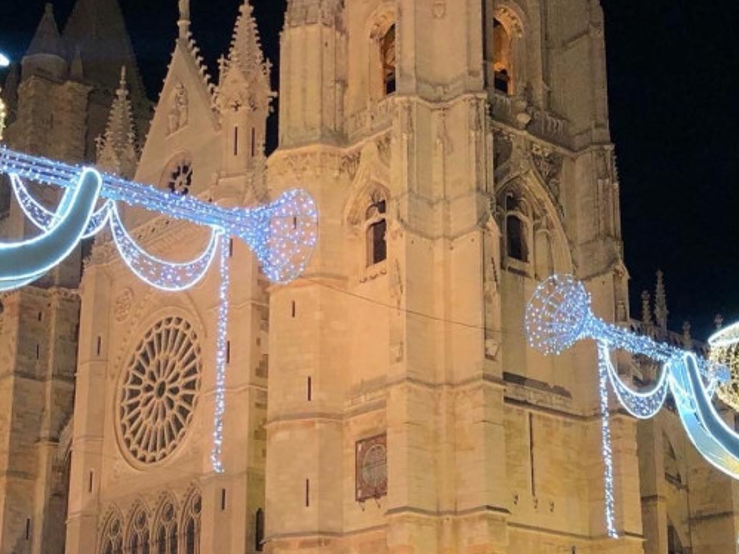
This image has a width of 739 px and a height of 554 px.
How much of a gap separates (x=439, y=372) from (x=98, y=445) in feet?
36.6

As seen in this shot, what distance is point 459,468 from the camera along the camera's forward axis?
26860 millimetres

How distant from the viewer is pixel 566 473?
2885cm

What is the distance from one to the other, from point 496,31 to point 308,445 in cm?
1053

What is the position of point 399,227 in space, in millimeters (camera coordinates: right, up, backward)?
(584, 984, -27805)

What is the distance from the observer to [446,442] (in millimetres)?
27073

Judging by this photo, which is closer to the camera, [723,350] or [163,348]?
[723,350]

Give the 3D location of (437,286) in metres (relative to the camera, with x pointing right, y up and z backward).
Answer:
(1.35, -0.19, -27.96)

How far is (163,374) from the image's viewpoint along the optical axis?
33.6 m

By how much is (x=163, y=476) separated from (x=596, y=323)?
13.0 m

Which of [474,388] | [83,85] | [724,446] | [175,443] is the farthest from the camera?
[83,85]

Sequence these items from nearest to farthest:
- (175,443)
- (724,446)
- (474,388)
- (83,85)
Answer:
(724,446)
(474,388)
(175,443)
(83,85)

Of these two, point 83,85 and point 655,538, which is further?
point 83,85

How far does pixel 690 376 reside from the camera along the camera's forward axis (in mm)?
19910

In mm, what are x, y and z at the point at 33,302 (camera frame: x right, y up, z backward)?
(-9410, -722, -38570)

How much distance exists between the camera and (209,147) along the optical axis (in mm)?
34141

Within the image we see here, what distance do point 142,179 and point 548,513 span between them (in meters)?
14.4

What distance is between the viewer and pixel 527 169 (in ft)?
99.3

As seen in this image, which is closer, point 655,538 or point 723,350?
point 723,350

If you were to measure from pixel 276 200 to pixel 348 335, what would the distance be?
10.5 ft

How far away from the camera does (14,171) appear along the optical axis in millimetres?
18132

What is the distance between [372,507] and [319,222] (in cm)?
618

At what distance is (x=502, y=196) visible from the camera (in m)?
29.8
